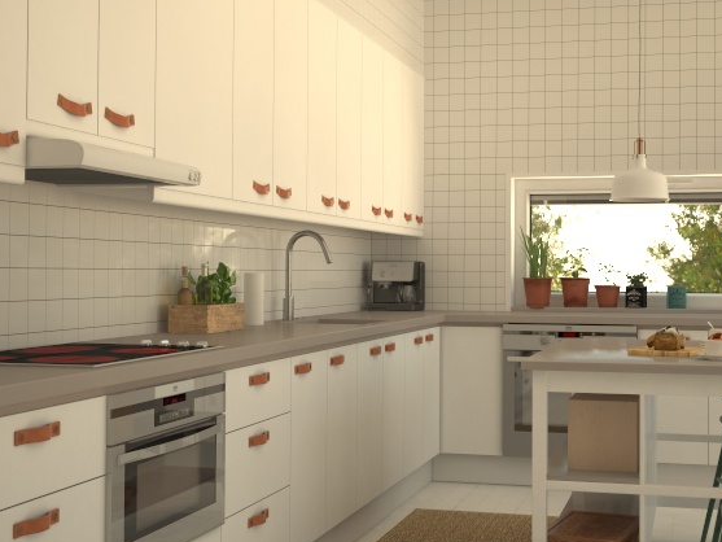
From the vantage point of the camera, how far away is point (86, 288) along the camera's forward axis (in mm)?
3767

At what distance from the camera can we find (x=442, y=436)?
6.30 m

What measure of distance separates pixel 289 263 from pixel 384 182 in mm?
907

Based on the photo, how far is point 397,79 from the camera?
20.6 ft

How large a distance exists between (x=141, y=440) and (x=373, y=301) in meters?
4.01

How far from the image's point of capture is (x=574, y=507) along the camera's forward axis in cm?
465

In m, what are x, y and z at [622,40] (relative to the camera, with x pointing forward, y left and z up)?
(6.57, -1.51, 1.33)

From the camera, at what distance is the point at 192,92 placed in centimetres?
374

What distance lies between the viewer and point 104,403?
9.05 ft

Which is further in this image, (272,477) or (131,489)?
(272,477)

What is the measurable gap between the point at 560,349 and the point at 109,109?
6.70 ft

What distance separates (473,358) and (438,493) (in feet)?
2.46

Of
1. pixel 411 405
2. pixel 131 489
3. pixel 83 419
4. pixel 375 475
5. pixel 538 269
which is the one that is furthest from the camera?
pixel 538 269

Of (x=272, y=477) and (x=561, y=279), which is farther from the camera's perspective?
(x=561, y=279)

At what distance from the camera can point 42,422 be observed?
98.5 inches

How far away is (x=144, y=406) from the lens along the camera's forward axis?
9.60 ft

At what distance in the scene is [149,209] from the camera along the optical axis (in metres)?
4.19

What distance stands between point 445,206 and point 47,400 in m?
4.54

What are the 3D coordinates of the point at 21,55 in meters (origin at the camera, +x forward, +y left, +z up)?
(2.81, 0.82, 0.52)

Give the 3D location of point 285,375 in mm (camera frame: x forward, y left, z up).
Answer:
(3953, 256, -357)

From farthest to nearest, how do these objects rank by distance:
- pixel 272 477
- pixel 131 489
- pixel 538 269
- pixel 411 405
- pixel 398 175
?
pixel 538 269, pixel 398 175, pixel 411 405, pixel 272 477, pixel 131 489

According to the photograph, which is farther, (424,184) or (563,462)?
(424,184)

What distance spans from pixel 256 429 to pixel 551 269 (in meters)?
3.54
